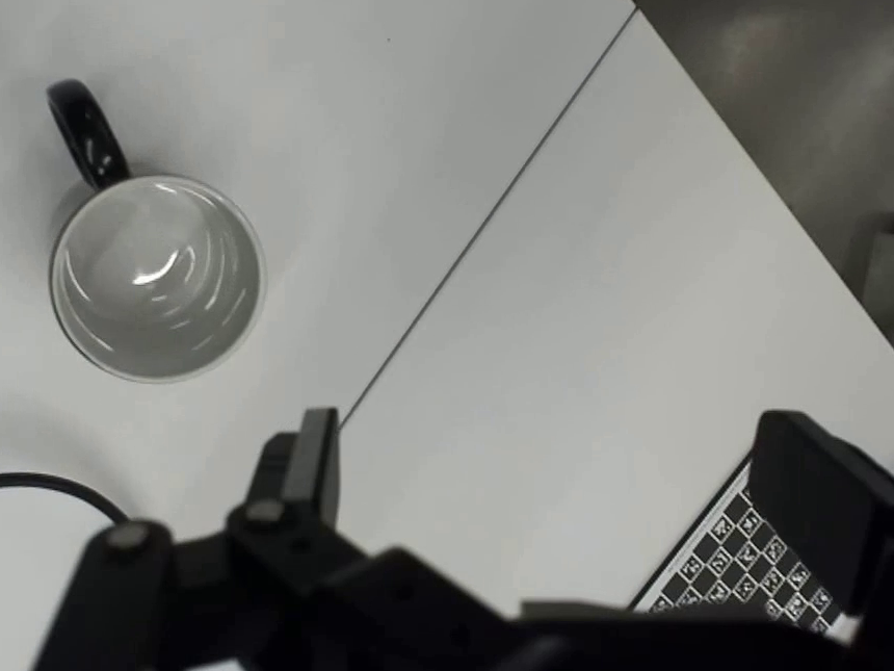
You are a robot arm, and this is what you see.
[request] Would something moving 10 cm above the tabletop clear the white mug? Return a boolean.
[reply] true
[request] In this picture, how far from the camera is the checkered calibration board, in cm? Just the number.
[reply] 62.8
